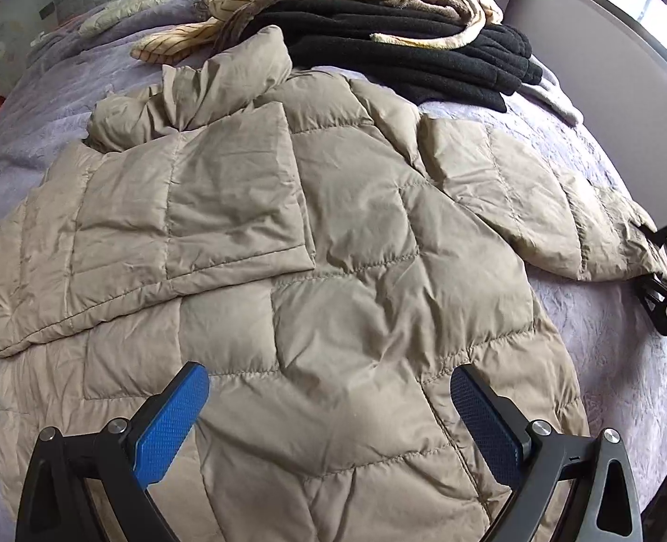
Next: the beige quilted jacket at (306,251) or the black fleece at (417,53), which is closer to the camera?
[a] the black fleece
[b] the beige quilted jacket
[b]
Next: point (495,495) or point (536,97), which is closer to the camera?
[a] point (495,495)
[b] point (536,97)
[a]
Next: point (440,79) or point (253,152), which is closer to the camera?
[a] point (253,152)
[b] point (440,79)
[a]
Please determine how far apart the beige quilted jacket at (306,251) and the black fleece at (417,53) are.
[a] 0.083 m
[b] 0.043 m
[c] 0.307 m
[d] 0.160 m
[c]
Guess how far point (241,329) is from the lens.
[a] 0.161 m
[b] 0.286 m
[a]
More than 0.4 m between the camera and point (371,268)?
[a] No
[b] Yes
[a]
Can you tell how far point (146,258) is from the camera?
[a] 0.159 m
[b] 0.075 m
[a]
